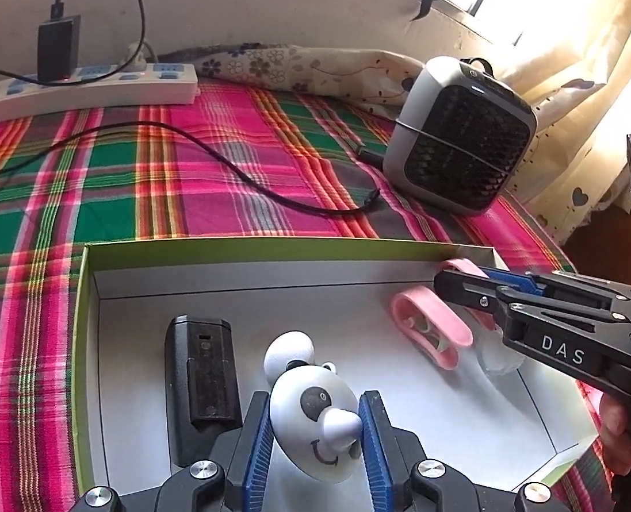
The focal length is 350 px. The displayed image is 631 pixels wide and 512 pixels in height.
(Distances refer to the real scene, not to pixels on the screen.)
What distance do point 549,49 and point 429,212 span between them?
0.44 m

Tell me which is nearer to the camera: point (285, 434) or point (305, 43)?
point (285, 434)

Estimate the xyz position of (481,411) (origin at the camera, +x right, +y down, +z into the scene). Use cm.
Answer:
(9.3, 8.3, 16.7)

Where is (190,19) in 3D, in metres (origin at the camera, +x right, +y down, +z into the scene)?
(-0.153, -0.307, 0.356)

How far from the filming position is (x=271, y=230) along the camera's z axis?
0.21 m

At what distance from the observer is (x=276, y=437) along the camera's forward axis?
9.9cm

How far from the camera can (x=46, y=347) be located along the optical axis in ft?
0.39

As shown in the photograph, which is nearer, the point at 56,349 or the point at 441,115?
the point at 56,349

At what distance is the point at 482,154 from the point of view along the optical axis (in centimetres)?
27.6

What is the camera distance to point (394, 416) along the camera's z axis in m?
0.15

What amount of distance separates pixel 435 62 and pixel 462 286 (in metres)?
0.19

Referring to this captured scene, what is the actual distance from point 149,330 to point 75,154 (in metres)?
0.17

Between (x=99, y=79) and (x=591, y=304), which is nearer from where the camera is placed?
(x=591, y=304)

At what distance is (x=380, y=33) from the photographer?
0.46 meters

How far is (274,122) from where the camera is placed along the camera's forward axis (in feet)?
1.13

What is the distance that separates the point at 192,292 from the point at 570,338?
0.17m

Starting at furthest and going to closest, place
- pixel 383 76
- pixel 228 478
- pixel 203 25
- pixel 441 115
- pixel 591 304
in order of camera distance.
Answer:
pixel 383 76 > pixel 203 25 > pixel 441 115 > pixel 591 304 > pixel 228 478

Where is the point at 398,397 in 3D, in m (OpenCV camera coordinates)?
(0.040, 0.068, 0.158)

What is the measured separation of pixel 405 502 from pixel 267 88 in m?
0.45

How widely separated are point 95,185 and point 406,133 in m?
0.24

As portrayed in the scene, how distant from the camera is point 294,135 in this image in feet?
1.09

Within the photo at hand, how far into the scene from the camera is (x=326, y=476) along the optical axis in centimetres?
9.9

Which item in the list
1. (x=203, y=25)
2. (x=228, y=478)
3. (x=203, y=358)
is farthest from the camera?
(x=203, y=25)
